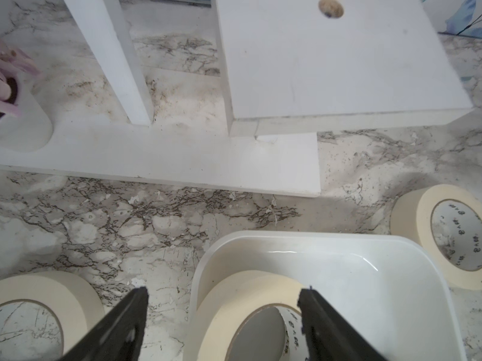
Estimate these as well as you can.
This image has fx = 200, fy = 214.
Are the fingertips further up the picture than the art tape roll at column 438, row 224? no
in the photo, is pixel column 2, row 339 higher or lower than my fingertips lower
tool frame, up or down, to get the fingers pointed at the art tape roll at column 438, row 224 down
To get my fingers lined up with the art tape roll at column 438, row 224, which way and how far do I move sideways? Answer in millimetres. 294 millimetres right
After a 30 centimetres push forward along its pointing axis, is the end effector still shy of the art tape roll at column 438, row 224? no
